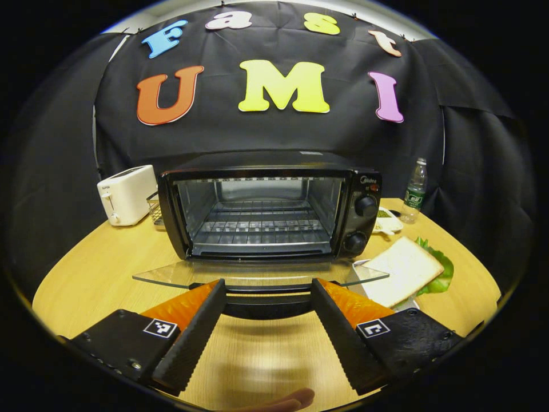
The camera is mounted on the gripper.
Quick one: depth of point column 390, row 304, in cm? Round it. Around 16 cm.
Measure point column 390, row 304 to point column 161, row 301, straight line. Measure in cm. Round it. Around 32 cm.
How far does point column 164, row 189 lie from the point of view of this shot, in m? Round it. Around 0.22 m.
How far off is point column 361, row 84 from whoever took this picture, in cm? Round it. Around 51 cm.
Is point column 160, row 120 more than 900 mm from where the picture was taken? Nope.
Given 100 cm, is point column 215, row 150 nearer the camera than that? Yep.
